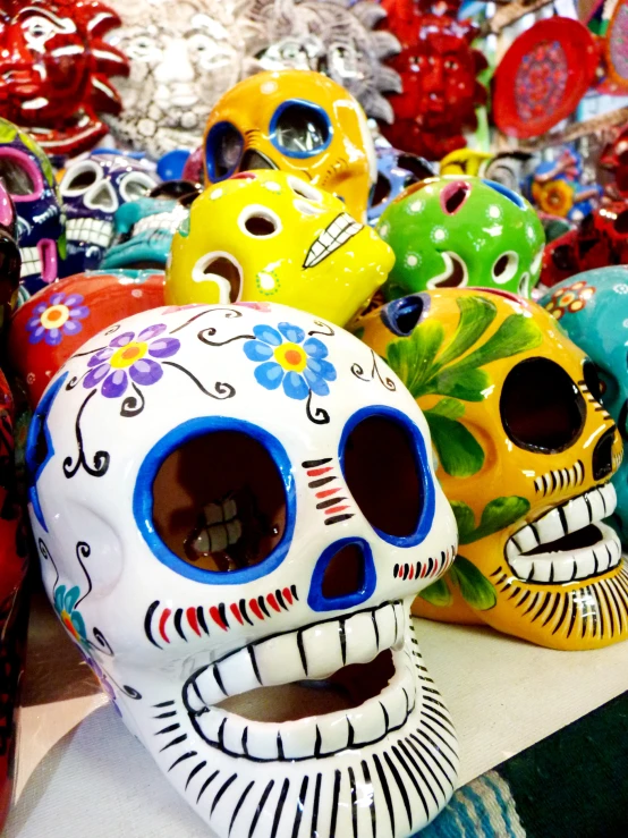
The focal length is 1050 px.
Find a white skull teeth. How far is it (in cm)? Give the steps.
Pixel: (306, 666)
Opposite edges: (193, 720), (408, 659)
Apparent size = sqrt((408 - 193)^2 + (720 - 659)^2) = 223 px
True size ≈ 7.1 cm
Depth = focal length * true size / apparent size = 1050 * 7.1 / 223 = 33.4 cm
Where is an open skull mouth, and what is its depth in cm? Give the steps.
Pixel: (568, 541)
Opposite edges: (512, 572), (616, 504)
Apparent size = sqrt((616 - 512)^2 + (572 - 504)^2) = 124 px
True size ≈ 5.0 cm
Depth = focal length * true size / apparent size = 1050 * 5.0 / 124 = 42.3 cm
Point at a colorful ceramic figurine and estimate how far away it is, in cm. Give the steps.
Pixel: (512, 463)
Opposite edges: (448, 289), (574, 646)
Apparent size = sqrt((574 - 448)^2 + (646 - 289)^2) = 379 px
True size ≈ 15.1 cm
Depth = focal length * true size / apparent size = 1050 * 15.1 / 379 = 41.8 cm
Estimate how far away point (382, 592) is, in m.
0.34
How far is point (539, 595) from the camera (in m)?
0.42
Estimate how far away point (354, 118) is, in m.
0.53
